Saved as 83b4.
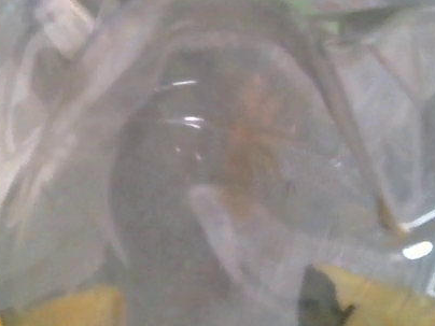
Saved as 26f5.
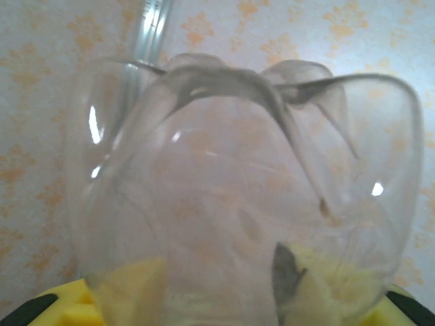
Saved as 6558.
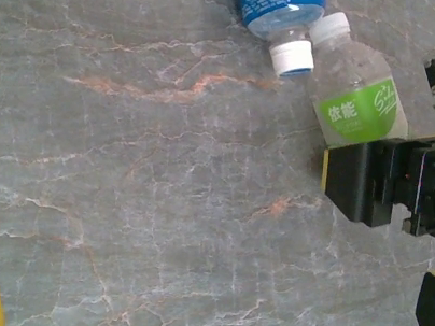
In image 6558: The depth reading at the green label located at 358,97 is 326 millimetres.
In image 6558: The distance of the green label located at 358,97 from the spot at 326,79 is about 31 millimetres.
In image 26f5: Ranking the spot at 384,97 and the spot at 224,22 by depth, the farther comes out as the spot at 224,22.
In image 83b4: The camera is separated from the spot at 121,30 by 182 millimetres.
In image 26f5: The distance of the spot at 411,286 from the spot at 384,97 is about 279 millimetres.
